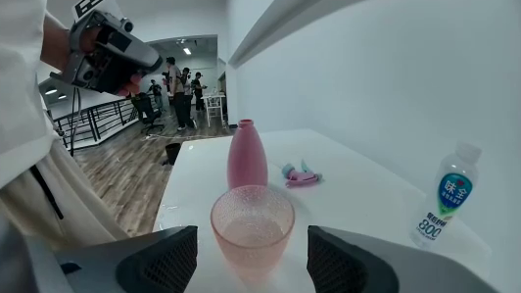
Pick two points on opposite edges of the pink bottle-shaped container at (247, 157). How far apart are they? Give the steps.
True size ≈ 6.3 cm
Opposite edges: (228, 154), (263, 151)
Size in pixels = sqrt((263 - 228)^2 + (154 - 151)^2) = 35 px
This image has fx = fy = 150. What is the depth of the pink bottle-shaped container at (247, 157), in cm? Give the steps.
Depth = focal length * true size / size in pixels = 150 * 6.3 / 35 = 27.0 cm
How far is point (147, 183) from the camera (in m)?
1.549
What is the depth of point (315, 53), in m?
0.627
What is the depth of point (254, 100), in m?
1.821
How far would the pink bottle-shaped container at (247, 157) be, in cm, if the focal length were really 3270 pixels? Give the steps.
Depth = focal length * true size / size in pixels = 3270 * 6.3 / 35 = 588.6 cm
